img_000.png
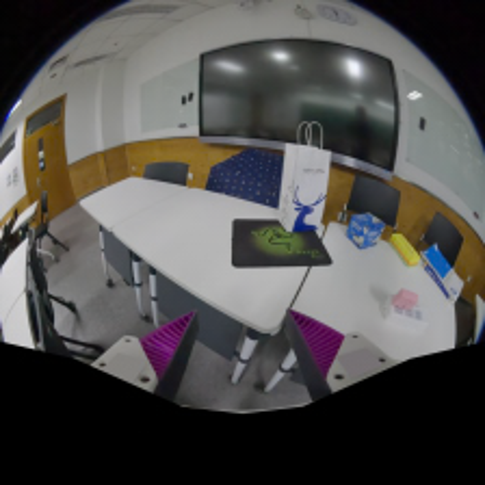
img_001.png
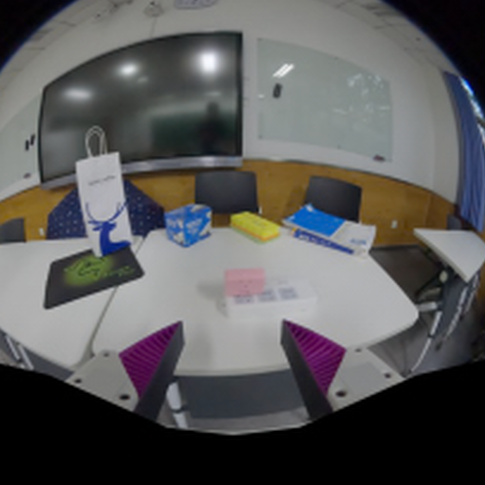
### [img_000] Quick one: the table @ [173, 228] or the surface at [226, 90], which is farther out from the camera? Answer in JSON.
{"estimate": "surface at [226, 90]"}

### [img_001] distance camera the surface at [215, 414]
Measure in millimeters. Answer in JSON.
{"estimate_mm": 495}

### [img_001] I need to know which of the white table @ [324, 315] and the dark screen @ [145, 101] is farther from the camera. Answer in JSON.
{"estimate": "dark screen"}

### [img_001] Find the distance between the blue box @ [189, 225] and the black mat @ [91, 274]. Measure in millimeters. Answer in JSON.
{"estimate_mm": 306}

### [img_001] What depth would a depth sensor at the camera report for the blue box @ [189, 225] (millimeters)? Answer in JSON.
{"estimate_mm": 560}

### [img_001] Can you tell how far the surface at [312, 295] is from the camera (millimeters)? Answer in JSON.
{"estimate_mm": 375}

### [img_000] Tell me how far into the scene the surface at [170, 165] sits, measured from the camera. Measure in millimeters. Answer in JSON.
{"estimate_mm": 1096}

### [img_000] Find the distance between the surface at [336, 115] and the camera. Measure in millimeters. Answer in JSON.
{"estimate_mm": 1070}

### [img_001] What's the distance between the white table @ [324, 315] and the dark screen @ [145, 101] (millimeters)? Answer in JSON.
{"estimate_mm": 1614}

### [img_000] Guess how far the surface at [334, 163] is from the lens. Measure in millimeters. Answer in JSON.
{"estimate_mm": 1382}

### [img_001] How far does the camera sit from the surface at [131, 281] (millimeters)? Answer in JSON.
{"estimate_mm": 432}

